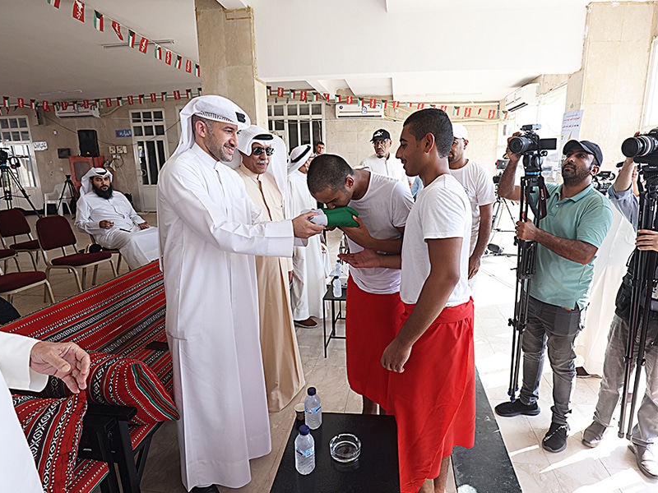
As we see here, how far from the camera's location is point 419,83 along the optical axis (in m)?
7.17

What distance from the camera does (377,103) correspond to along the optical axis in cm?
956

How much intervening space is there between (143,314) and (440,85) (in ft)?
21.8

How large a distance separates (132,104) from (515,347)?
497 inches

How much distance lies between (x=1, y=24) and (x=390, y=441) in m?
6.54

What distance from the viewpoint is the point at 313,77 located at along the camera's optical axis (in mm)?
4137

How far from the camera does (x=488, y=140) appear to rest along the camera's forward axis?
32.7 ft

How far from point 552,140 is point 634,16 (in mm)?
2499

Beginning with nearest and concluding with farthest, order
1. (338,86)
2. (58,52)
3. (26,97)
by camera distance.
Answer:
(58,52) < (338,86) < (26,97)

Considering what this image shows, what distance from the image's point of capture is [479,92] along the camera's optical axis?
8.25 metres

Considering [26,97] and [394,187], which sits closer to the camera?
[394,187]

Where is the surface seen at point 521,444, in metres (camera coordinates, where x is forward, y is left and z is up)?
(2.21, -1.11, -1.15)

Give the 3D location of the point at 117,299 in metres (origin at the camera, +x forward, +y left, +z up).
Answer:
(2.50, 1.31, -0.33)

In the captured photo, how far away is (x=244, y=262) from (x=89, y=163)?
1251 centimetres

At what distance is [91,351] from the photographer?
207 centimetres

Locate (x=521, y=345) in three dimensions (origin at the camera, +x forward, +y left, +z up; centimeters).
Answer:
(235, -118, -61)

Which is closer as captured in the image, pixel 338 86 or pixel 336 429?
pixel 336 429

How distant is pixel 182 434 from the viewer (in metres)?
1.86

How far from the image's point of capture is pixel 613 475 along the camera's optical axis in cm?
197

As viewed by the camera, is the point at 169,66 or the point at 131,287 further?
the point at 169,66

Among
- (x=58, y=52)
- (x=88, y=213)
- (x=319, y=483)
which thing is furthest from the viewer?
(x=58, y=52)

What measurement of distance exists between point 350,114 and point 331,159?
8.64 m

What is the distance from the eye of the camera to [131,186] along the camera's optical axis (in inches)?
487
